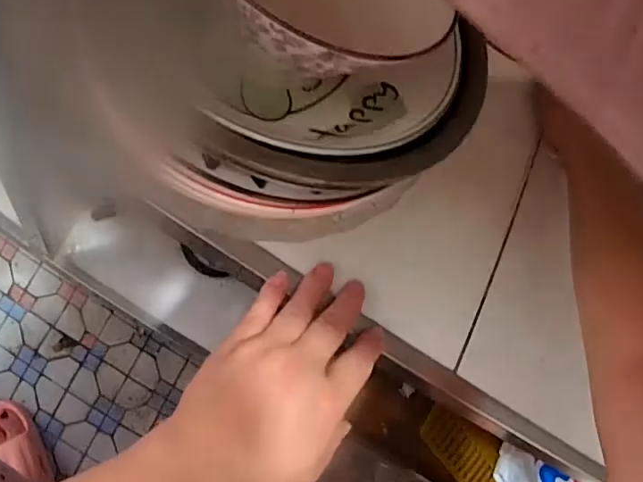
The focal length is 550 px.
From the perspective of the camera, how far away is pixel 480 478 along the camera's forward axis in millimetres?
566

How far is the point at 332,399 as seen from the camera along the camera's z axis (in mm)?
288

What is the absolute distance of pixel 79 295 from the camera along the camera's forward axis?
2.308 feet

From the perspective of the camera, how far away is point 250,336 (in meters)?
0.303

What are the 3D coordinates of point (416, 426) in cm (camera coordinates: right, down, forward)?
(9.9, 19.3, 54.9)

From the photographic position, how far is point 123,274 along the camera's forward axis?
24.33 inches

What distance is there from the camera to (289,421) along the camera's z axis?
266 mm

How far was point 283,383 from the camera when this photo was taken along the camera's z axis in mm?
275

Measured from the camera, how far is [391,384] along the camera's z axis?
1.728 ft

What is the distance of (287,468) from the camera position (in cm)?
25.9
